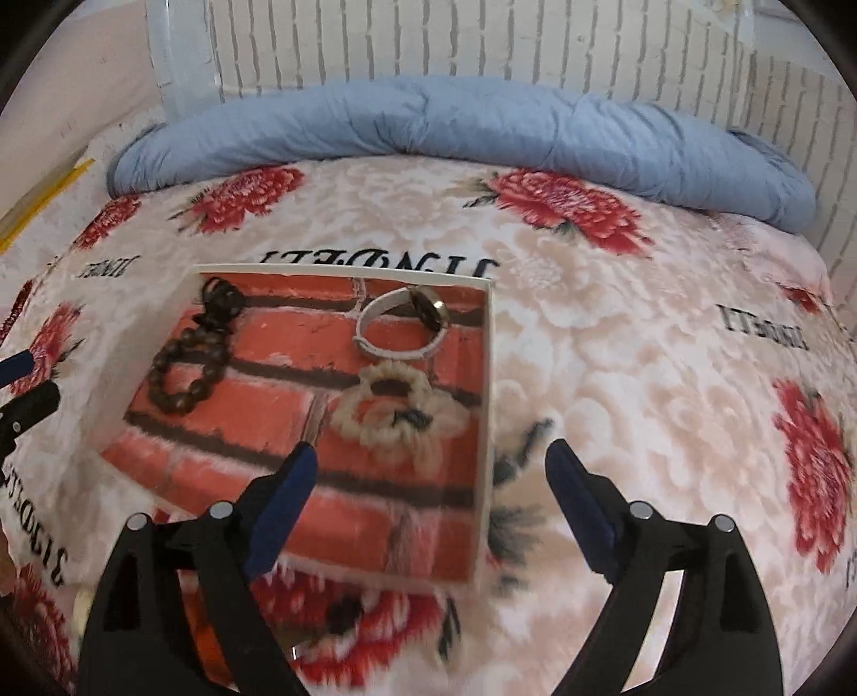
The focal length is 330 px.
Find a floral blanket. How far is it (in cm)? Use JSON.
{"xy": [697, 383], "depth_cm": 23.9}
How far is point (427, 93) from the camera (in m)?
0.510
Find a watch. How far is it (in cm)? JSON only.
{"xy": [427, 303], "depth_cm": 25.4}
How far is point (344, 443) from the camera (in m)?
0.216
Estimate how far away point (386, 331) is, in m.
0.280
